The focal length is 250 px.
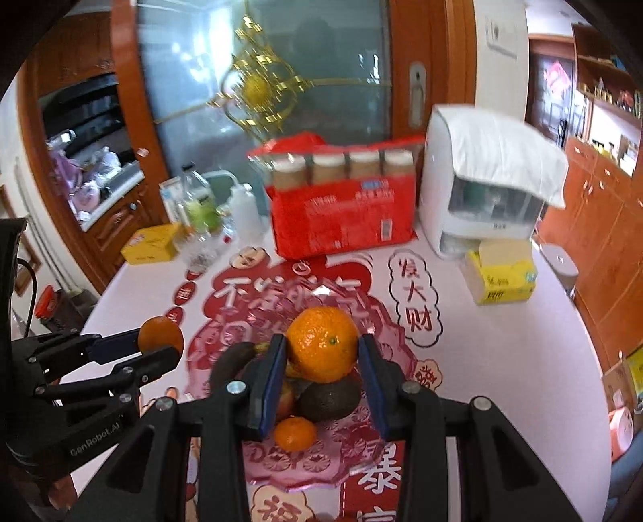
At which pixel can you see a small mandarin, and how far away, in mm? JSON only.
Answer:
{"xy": [294, 433], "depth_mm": 218}

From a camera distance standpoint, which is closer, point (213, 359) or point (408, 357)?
point (408, 357)

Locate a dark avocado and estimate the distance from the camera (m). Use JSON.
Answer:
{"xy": [330, 396], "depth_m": 0.245}

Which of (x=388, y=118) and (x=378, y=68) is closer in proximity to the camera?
(x=378, y=68)

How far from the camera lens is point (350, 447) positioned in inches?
8.41

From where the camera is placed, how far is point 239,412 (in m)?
0.070

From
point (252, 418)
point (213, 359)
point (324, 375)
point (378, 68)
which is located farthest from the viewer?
point (378, 68)

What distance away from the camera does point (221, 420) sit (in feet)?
0.199

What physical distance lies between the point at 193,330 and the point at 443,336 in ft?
1.372

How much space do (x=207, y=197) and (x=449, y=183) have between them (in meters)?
0.510

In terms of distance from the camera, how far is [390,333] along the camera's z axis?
291 millimetres

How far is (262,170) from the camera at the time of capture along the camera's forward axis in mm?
385

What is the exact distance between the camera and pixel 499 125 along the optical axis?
27.3 cm

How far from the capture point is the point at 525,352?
11.60 inches

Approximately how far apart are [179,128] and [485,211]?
73.3 cm

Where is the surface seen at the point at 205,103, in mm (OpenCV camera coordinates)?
(-283, -419, 435)

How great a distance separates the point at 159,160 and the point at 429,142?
667 millimetres

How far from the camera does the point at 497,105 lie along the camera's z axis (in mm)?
349

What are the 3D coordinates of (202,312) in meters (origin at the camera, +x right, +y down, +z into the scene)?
(-0.221, 0.066, 0.412)
